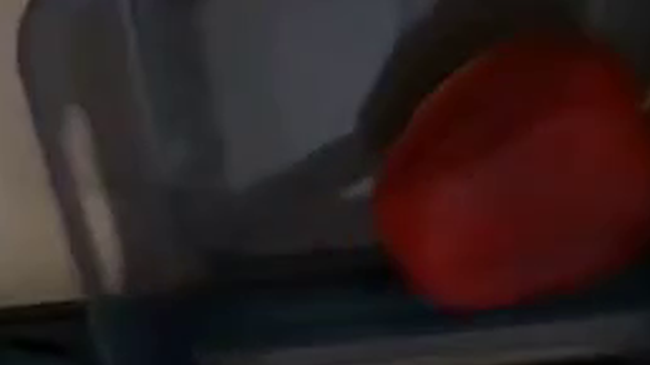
In this photo, the way the red apple must go, left or right, to reach the grey bin near 238,89 is left.
the on-screen vertical direction for getting the red apple to the grey bin near 238,89 is up
